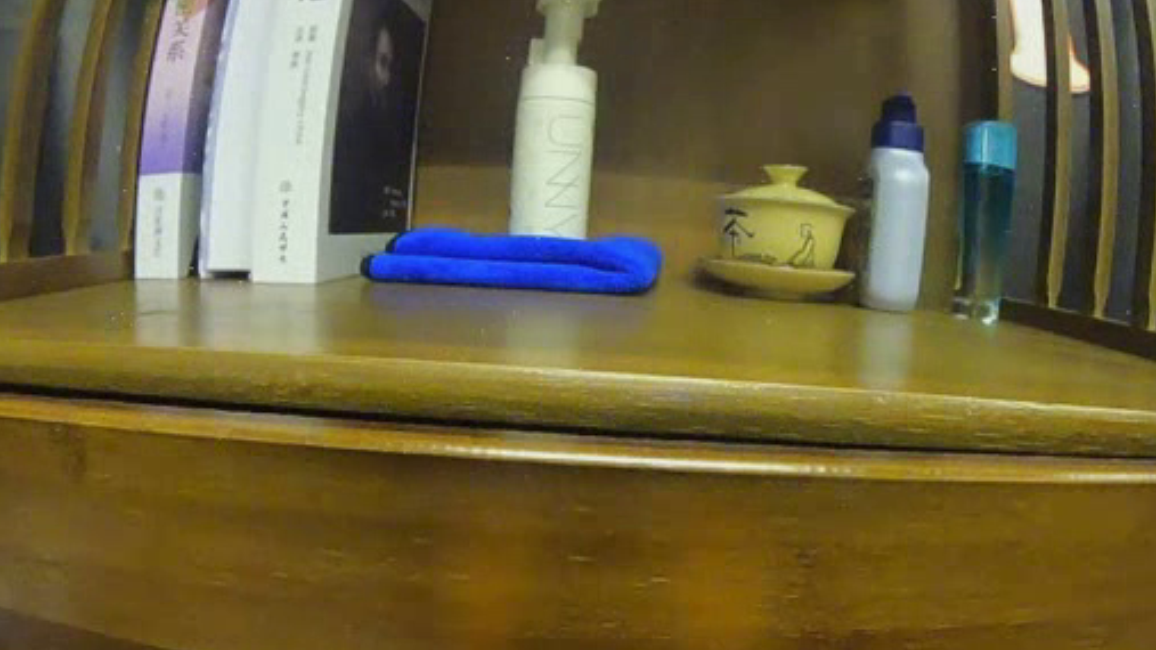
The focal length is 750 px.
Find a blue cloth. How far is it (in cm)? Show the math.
Location: (432, 256)
Edge pixels: (375, 255), (660, 266)
Span in the image = √((660 − 375)² + (266 − 255)²) = 285 px
Real span ≈ 13.7 cm
Depth = focal length × real span ÷ span in the image = 750 × 13.7 ÷ 285 = 36.1 cm
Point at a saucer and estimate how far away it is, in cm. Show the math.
Location: (767, 279)
Edge pixels: (709, 273), (845, 286)
Span in the image = √((845 − 709)² + (286 − 273)²) = 137 px
Real span ≈ 7.4 cm
Depth = focal length × real span ÷ span in the image = 750 × 7.4 ÷ 137 = 40.5 cm
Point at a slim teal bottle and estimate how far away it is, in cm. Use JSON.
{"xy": [990, 135], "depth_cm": 36.7}
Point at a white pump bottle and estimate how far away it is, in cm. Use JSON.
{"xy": [552, 85], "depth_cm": 35.4}
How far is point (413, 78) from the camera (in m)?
0.410
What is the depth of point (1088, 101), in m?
0.332
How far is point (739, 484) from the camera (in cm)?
13.5
